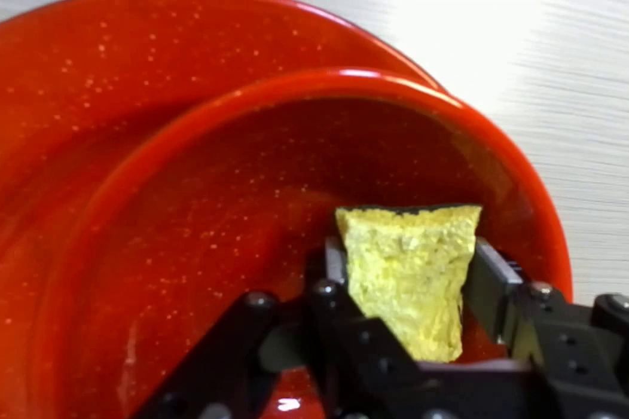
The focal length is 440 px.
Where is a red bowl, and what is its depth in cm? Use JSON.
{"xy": [204, 219], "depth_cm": 15.7}
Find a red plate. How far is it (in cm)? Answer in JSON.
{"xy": [66, 84], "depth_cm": 13.2}
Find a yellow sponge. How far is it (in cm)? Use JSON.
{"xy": [409, 248], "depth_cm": 14.6}
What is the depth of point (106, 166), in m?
0.146
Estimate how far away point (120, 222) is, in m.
0.136
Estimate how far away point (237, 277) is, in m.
0.169
